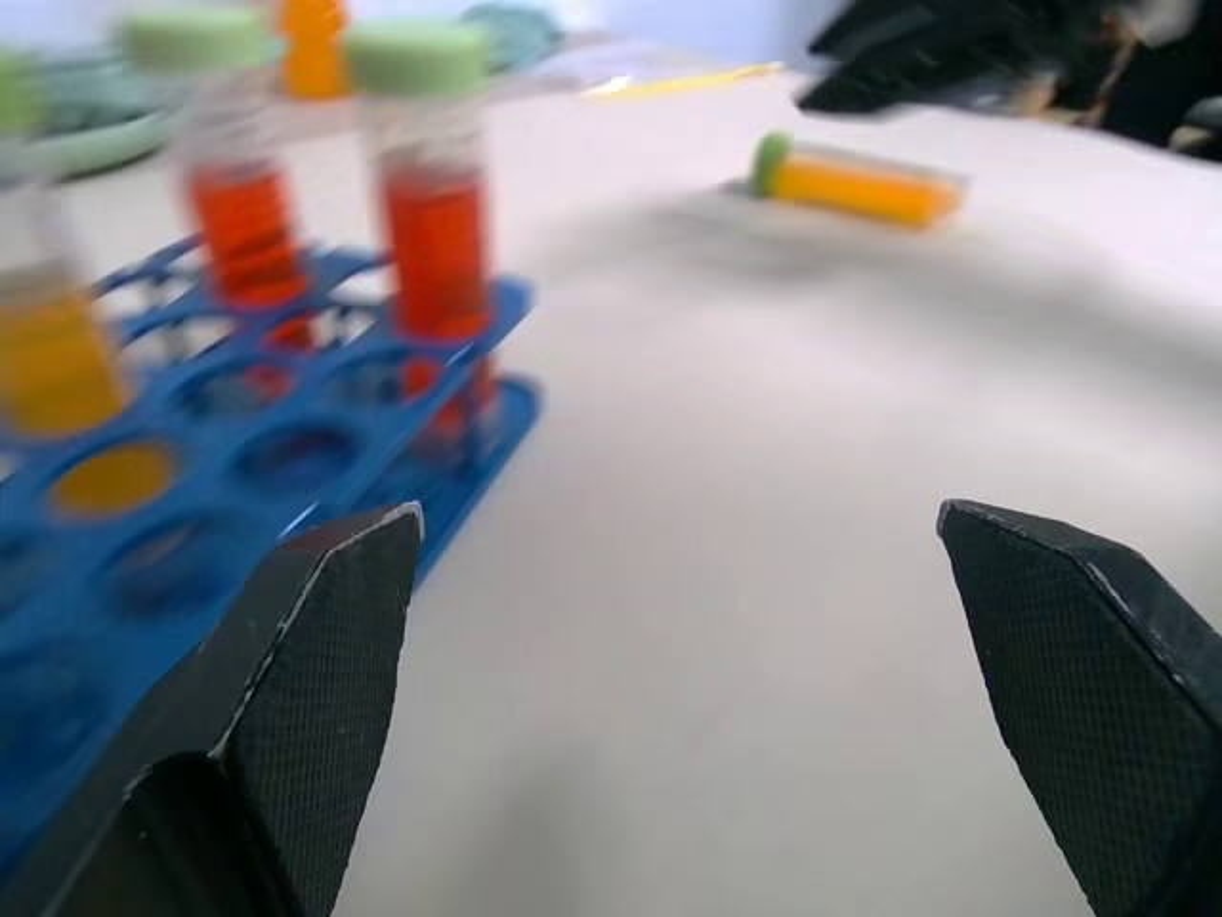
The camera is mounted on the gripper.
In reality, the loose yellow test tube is 3.2 cm wide.
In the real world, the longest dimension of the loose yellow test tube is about 11.4 cm.
